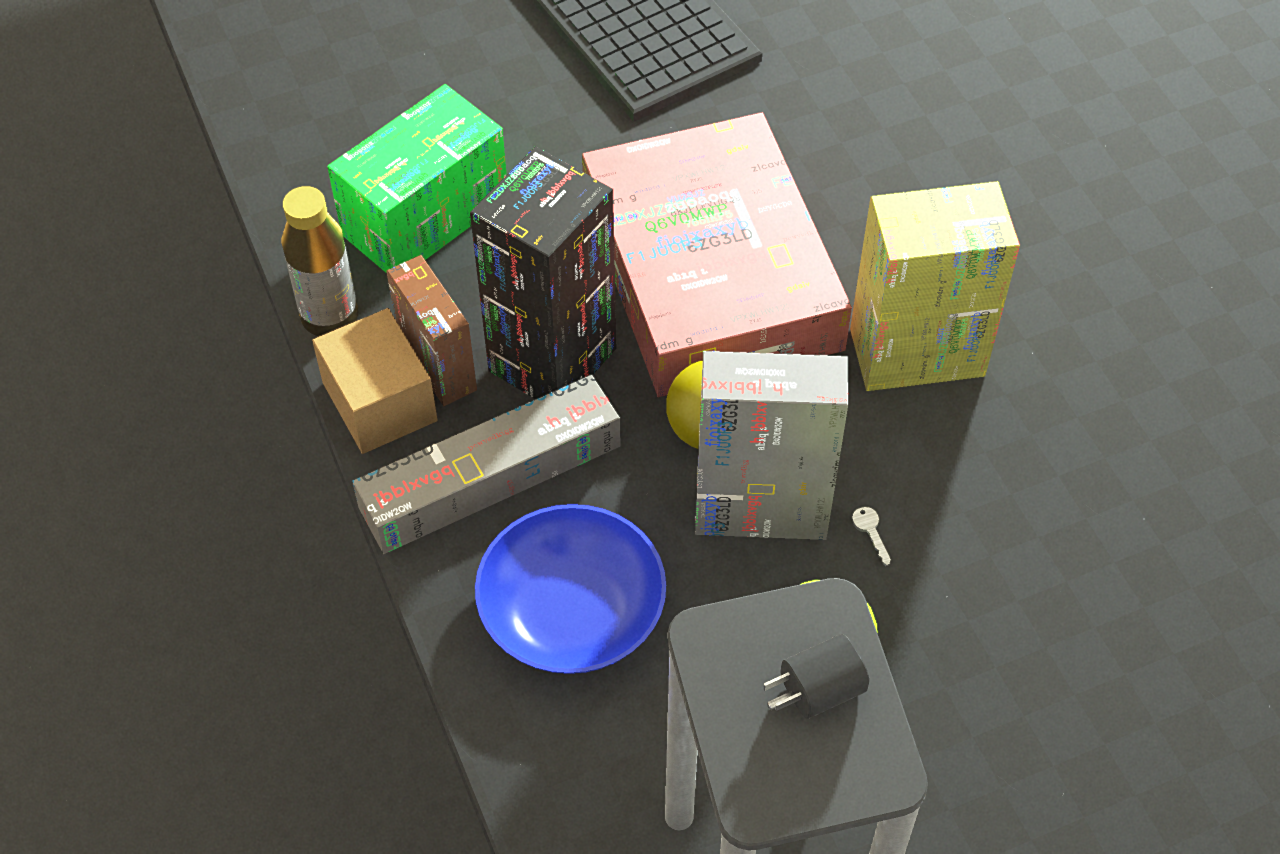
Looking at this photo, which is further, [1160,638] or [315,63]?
[315,63]

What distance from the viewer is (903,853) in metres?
1.03

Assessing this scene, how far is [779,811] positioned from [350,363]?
0.55 meters

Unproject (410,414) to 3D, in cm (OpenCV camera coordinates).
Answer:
(-16.9, -0.9, 138.6)

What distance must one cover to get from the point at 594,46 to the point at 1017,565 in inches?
23.01

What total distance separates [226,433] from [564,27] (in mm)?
768

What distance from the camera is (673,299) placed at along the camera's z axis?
140.4 cm

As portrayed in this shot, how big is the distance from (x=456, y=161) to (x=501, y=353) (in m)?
0.16

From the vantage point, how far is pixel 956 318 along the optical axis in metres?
1.36

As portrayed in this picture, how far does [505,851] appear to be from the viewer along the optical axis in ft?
4.02

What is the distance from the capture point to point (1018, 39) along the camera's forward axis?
163.1cm

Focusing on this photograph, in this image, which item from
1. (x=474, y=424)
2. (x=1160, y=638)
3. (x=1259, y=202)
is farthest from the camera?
(x=1259, y=202)

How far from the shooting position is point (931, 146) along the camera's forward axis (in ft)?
5.13

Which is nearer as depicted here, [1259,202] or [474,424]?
[474,424]

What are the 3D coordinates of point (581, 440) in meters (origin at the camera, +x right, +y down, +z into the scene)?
(-0.042, 0.010, 1.363)

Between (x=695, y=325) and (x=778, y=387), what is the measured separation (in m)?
0.19

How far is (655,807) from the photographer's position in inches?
48.87

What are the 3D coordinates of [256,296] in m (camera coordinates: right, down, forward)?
(-0.464, -0.158, 2.275)

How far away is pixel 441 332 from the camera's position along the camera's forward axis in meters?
1.35

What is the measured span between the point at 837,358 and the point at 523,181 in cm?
25.2

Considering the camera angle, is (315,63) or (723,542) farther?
(315,63)

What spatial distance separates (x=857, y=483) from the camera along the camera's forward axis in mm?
1380

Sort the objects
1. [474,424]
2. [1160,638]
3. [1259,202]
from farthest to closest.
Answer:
[1259,202]
[474,424]
[1160,638]
